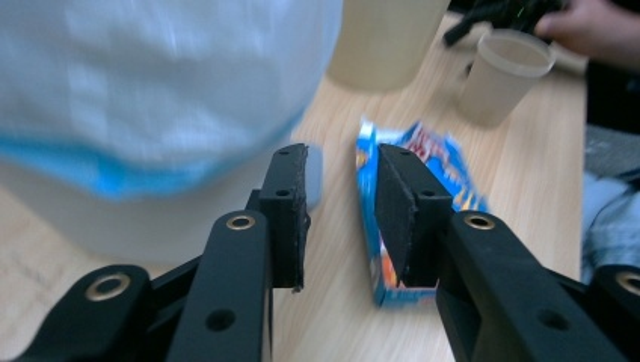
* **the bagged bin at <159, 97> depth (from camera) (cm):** 10.9
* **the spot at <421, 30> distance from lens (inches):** 14.0
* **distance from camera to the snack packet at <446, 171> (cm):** 27.2
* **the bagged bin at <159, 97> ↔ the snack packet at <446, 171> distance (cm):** 22.8
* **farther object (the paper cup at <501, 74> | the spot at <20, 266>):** paper cup at <501, 74>
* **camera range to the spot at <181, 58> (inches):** 3.9
